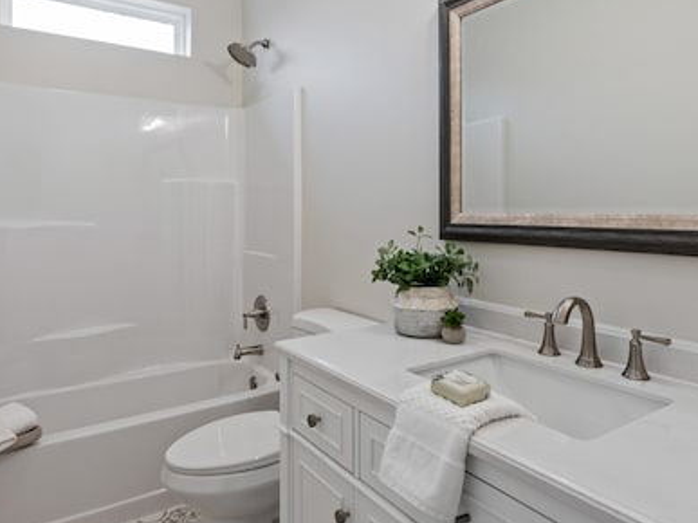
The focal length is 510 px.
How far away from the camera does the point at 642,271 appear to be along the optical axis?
108 cm

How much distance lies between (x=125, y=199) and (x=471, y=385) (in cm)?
225

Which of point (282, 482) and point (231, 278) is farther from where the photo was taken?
point (231, 278)

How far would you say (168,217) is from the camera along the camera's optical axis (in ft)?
8.94

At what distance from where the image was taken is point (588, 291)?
1185mm

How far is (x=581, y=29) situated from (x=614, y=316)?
26.6 inches

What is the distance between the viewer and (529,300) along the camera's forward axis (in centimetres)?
132

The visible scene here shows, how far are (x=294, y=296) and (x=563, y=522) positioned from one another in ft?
5.71

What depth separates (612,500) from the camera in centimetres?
64

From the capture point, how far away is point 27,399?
2377 mm

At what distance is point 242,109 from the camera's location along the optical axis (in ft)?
9.35

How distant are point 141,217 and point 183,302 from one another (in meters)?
0.50

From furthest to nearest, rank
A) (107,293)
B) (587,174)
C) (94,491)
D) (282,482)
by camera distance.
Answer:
(107,293), (94,491), (282,482), (587,174)

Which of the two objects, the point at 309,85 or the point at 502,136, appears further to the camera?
the point at 309,85

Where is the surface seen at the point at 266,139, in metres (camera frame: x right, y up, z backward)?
(-0.43, 0.64, -2.59)

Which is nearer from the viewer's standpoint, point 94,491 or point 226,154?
point 94,491

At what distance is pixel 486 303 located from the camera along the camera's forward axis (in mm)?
1431

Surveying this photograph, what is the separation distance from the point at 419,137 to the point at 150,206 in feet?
5.43

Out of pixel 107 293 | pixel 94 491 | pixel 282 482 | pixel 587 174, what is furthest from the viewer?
pixel 107 293

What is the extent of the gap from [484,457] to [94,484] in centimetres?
188

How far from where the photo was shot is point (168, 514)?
222 cm

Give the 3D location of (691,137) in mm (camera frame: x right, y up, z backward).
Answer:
(689, 250, -983)

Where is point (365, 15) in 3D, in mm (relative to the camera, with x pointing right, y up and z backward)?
(62, 933, -1834)
